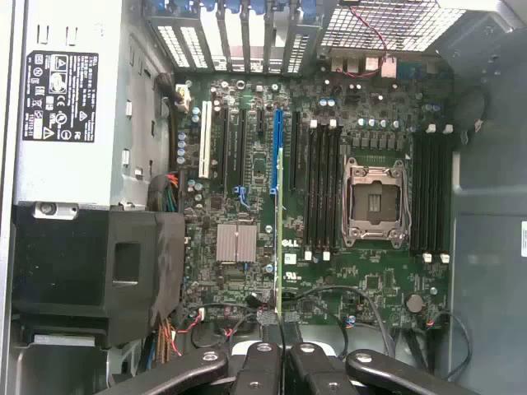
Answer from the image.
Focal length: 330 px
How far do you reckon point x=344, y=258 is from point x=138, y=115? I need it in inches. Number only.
10.3
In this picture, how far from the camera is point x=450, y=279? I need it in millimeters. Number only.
372
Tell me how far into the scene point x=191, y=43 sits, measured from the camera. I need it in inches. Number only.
12.6
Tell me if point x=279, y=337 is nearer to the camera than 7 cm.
no
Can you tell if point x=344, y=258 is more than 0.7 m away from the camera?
no
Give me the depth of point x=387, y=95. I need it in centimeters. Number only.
38.7
